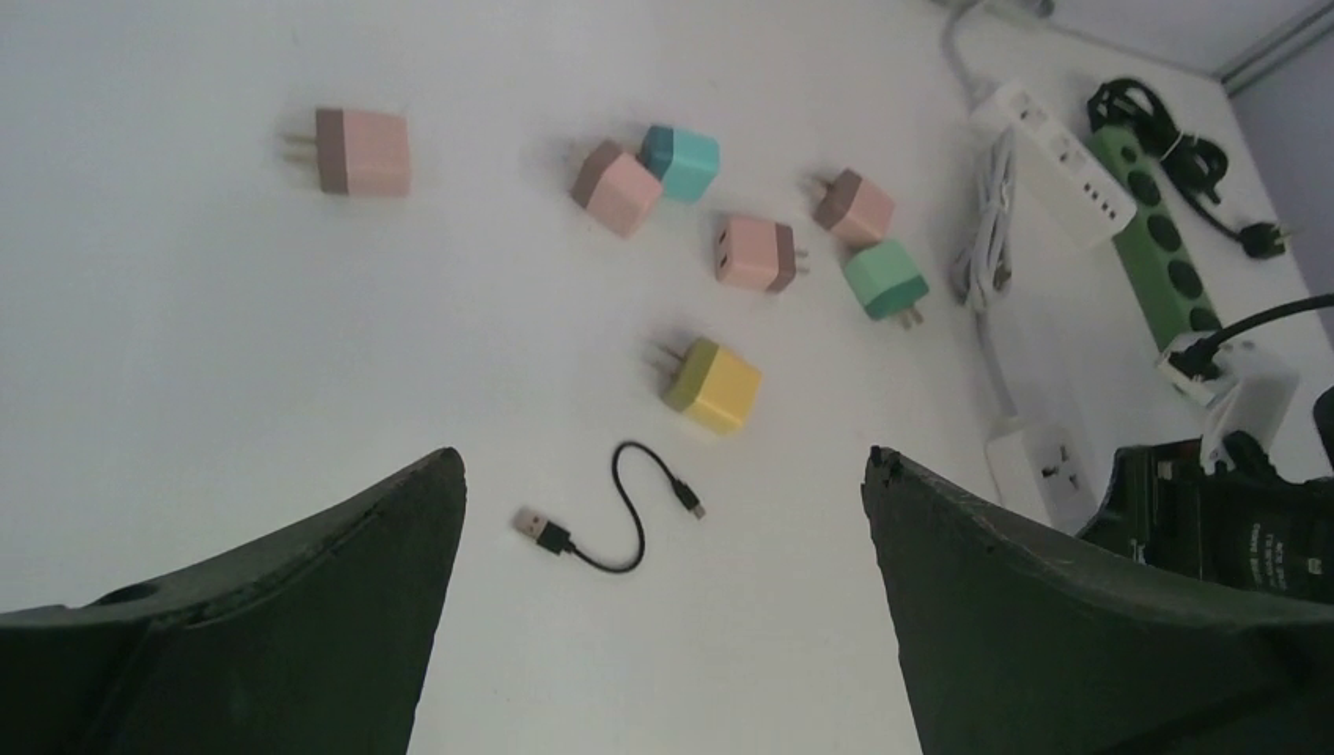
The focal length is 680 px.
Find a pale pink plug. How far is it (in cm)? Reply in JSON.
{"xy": [619, 189], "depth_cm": 39.3}
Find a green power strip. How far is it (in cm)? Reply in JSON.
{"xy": [1174, 302], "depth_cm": 55.6}
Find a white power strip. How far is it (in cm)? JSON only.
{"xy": [1067, 180], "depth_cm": 56.1}
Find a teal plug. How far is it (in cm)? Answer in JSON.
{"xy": [678, 156], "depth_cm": 41.1}
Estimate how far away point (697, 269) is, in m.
0.44
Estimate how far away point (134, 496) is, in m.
0.29
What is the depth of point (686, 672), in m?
0.35
